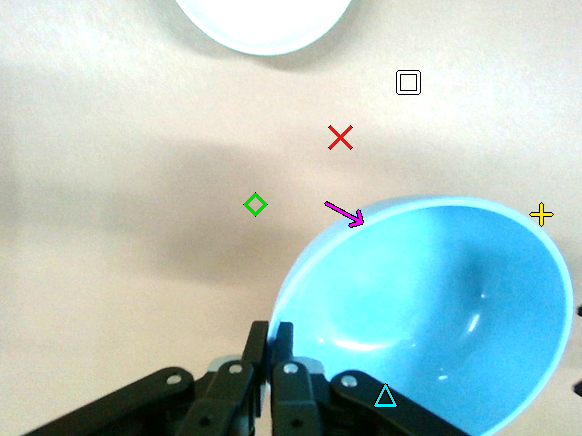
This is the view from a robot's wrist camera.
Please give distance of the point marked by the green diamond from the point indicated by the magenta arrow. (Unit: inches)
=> ~8.6 inches
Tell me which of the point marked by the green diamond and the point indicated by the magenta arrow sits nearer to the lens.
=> the point indicated by the magenta arrow
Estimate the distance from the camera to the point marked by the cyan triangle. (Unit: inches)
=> ~4.1 inches
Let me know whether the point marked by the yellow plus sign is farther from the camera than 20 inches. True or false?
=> false
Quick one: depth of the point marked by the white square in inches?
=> ~12.2 inches
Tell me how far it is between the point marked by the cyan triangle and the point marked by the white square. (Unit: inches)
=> ~11.1 inches
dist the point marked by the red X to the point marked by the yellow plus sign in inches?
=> ~9.2 inches
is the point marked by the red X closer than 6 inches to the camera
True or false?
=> false
